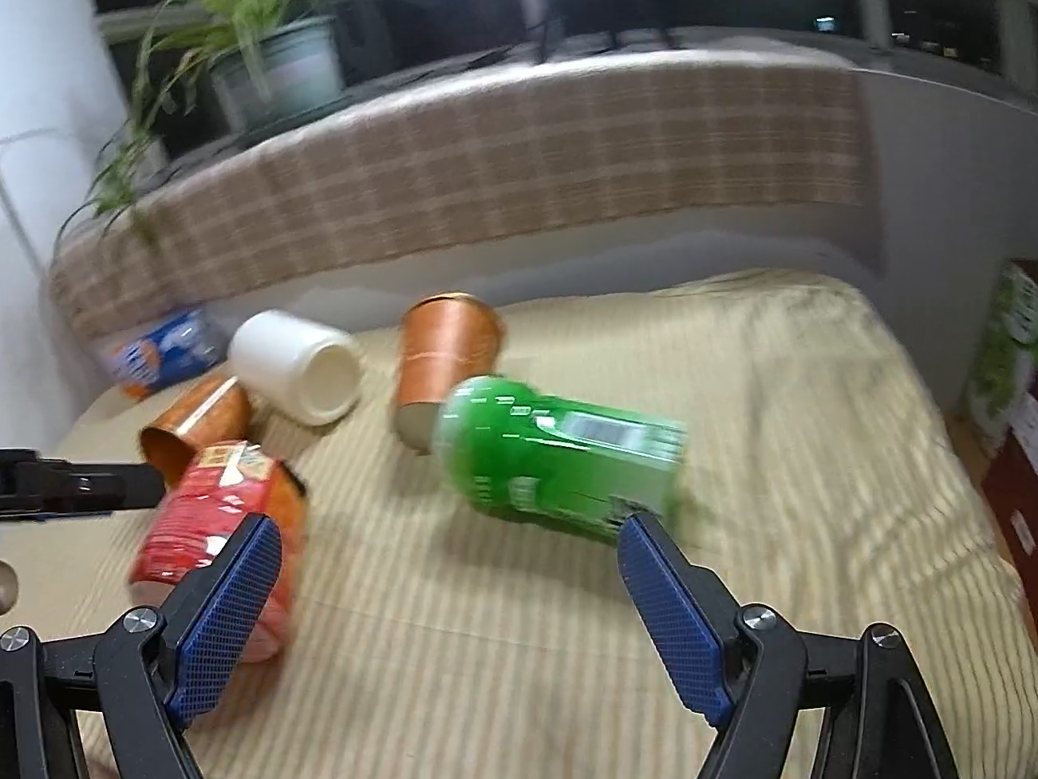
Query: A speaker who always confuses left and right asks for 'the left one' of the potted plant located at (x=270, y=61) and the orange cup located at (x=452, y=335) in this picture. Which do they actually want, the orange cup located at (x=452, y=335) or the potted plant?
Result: the orange cup
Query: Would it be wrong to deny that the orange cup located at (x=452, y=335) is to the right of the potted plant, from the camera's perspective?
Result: yes
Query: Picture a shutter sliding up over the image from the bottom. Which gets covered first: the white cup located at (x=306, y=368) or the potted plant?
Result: the white cup
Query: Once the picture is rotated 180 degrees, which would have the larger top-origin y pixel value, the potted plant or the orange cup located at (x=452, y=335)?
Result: the potted plant
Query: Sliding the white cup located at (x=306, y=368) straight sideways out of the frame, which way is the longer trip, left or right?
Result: right
